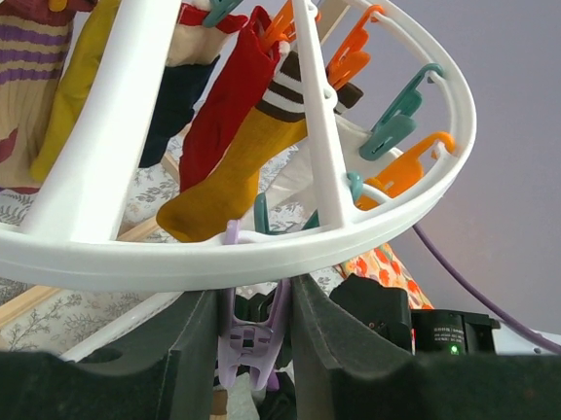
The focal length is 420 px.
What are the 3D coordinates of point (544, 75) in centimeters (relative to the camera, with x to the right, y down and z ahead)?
(40.7, -20.8, 66.3)

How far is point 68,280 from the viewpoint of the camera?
0.10 metres

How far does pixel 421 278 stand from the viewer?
92.6cm

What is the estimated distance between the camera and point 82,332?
1.693 feet

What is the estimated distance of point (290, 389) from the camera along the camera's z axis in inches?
22.26

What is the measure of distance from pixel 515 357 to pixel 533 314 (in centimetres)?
91.9

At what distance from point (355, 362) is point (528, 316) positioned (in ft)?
2.94

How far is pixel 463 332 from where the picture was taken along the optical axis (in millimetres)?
397

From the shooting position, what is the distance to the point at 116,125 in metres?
0.12

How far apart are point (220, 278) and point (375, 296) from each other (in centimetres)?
28.5

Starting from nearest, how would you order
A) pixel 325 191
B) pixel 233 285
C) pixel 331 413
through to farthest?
pixel 331 413
pixel 233 285
pixel 325 191

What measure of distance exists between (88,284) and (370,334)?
67 millimetres

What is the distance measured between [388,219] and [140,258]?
7.6 cm

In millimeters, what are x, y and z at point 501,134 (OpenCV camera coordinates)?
(377, -129, 733)

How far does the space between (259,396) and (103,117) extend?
0.52 m

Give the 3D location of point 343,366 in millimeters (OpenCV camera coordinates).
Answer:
(10, 25, 65)

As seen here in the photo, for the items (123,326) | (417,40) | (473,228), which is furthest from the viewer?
(473,228)

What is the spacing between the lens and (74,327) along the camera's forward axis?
51.5 centimetres

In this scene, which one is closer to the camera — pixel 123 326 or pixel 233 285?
pixel 233 285

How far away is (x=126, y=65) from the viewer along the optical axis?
13.3 centimetres

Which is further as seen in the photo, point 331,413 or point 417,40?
point 417,40

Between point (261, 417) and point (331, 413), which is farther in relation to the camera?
point (261, 417)

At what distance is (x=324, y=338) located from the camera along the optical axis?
8.3cm
